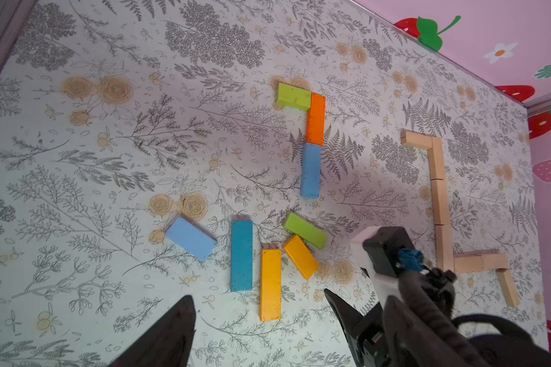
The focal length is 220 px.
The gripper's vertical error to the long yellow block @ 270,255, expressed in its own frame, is 5.7 inches down.
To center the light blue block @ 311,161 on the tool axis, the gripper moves 1.3 inches right and 1.9 inches down.
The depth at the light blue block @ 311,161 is 14.2 inches.
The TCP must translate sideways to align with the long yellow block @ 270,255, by 1.2 inches left.
